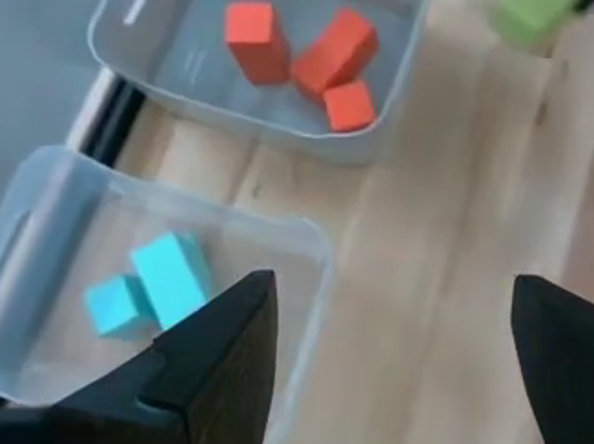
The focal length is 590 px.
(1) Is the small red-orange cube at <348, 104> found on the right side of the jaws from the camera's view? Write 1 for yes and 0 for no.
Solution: 0
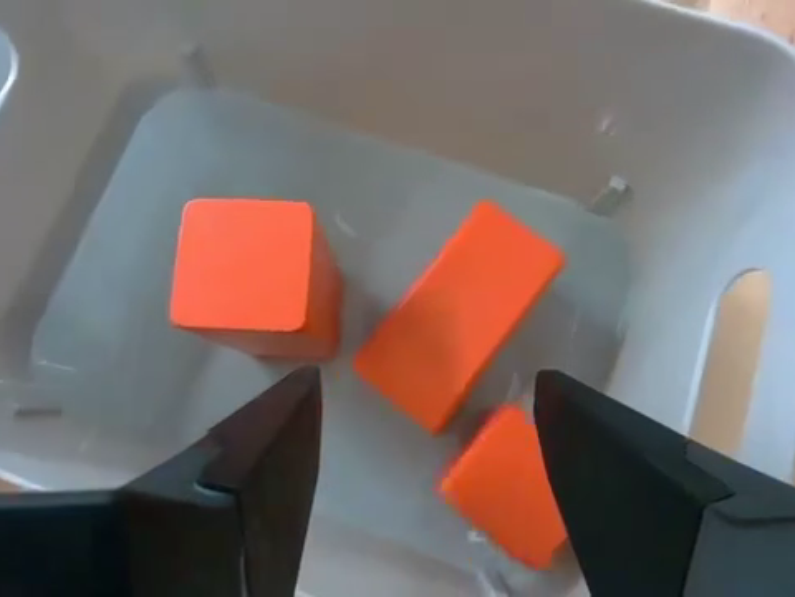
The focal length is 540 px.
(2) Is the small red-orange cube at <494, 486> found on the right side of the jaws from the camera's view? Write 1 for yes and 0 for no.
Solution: 1
